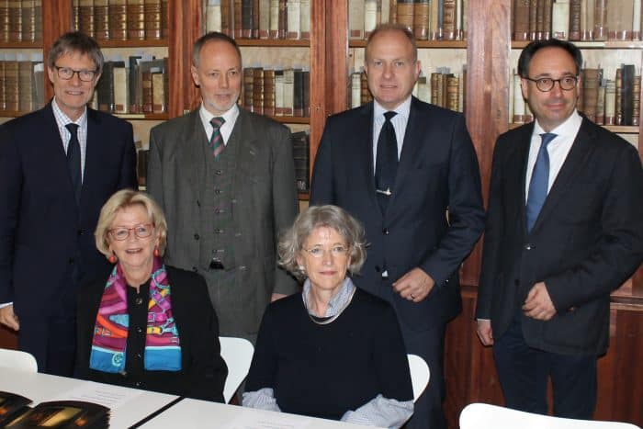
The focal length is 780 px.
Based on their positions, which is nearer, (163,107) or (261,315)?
(261,315)

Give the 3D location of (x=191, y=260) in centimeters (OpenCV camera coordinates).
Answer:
(-54, 19, 327)

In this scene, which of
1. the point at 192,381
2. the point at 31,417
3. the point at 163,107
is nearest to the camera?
the point at 31,417

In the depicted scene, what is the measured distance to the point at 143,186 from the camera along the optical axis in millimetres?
4336

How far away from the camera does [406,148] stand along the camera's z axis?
3.15 meters

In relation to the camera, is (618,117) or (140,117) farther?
(140,117)

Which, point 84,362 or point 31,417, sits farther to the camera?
point 84,362

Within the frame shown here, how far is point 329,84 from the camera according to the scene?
3.87m

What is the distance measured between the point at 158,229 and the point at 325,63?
55.2 inches

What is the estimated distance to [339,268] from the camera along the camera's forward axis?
252 cm

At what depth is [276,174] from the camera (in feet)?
10.8

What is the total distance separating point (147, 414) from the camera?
2129 mm

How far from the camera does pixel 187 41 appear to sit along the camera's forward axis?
402cm

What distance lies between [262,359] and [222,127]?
3.81ft

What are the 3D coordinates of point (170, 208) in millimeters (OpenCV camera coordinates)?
(-640, -27, 3320)

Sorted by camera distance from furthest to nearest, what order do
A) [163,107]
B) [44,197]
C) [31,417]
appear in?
1. [163,107]
2. [44,197]
3. [31,417]

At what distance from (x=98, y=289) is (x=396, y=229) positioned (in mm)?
1162

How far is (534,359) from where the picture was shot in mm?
3072

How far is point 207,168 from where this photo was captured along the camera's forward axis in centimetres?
327

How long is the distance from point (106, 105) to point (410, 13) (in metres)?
1.74

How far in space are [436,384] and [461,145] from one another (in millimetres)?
975

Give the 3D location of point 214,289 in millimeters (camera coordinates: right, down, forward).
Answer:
(-442, 311, 3236)

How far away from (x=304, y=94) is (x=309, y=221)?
1522 mm
